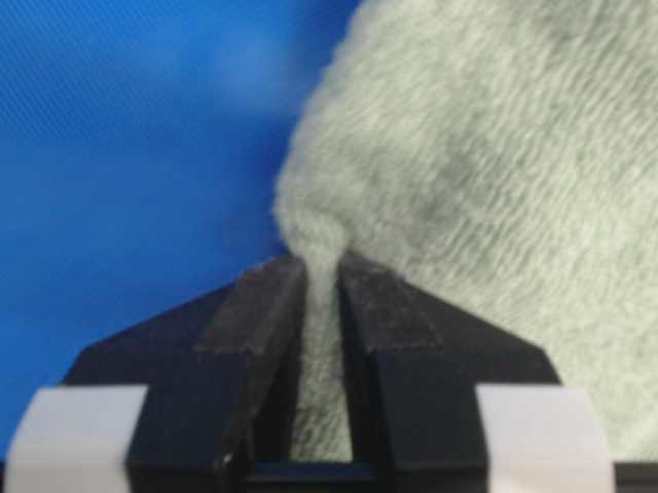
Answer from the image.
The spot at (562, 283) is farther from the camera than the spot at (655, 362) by 4.0 centimetres.
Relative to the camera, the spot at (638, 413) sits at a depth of 8.8 centimetres.
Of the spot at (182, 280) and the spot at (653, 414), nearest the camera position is the spot at (653, 414).
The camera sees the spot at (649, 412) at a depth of 8.8 centimetres.
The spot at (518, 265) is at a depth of 12.7 centimetres.
